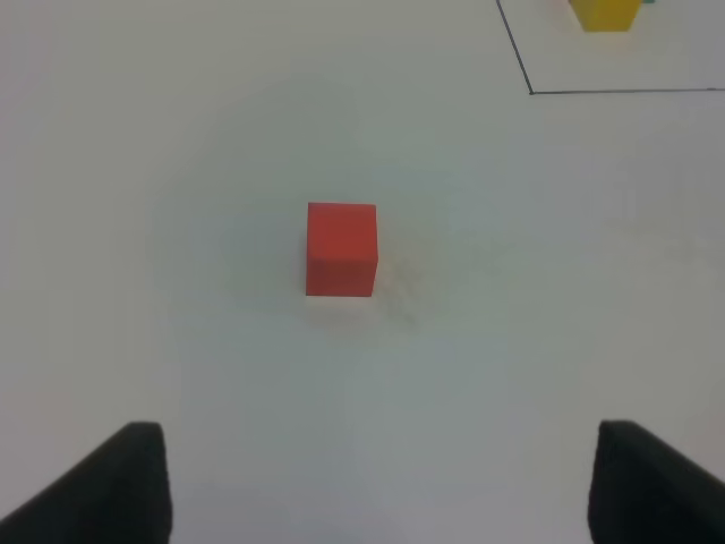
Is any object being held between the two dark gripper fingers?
No, there is nothing between the gripper fingers.
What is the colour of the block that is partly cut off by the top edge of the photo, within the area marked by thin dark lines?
Yellow.
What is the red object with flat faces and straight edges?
It is a cube-shaped block.
Identify whichever of the red cube at (340, 247) and the desk at (170, 170) lies farther from the camera. Tell me briefly.
Probably the desk.
